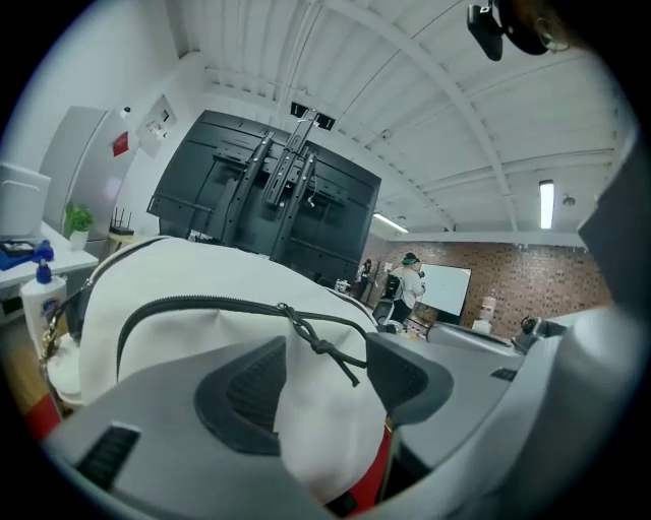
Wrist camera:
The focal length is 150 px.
Question: Which sits closer to the camera, the spot at column 435, row 177 or the spot at column 408, row 249, in this frame?
[A] the spot at column 408, row 249
[B] the spot at column 435, row 177
Answer: [B]

Question: How far back from the lens is the spot at column 444, row 208?
[A] 1.49 m
[B] 2.97 m
Answer: [B]

Question: Tell me the distance between the camera and the spot at column 380, row 249.
[A] 7.86 m
[B] 5.04 m
Answer: [B]

Question: What's the z-distance of the spot at column 244, row 180 from the camera?
[A] 0.22 m
[B] 0.54 m
[C] 0.34 m
[D] 0.85 m
Answer: [B]

Question: Identify the one closer to the camera: the spot at column 390, row 177 or the spot at column 399, row 360.
[A] the spot at column 390, row 177
[B] the spot at column 399, row 360
Answer: [B]

Question: Length of the straight line joining the spot at column 444, row 208 and the spot at column 390, row 177?
[A] 0.81 m
[B] 0.38 m
[C] 1.73 m
[D] 0.18 m
Answer: [C]

